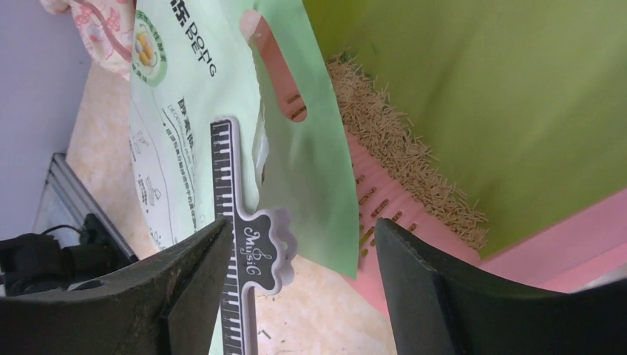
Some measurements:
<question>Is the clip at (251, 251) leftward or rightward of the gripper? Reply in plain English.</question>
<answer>To center on the clip at (251, 251), the arm must translate left.</answer>
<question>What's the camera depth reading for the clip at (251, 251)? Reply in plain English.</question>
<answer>The depth of the clip at (251, 251) is 17.0 cm.</answer>
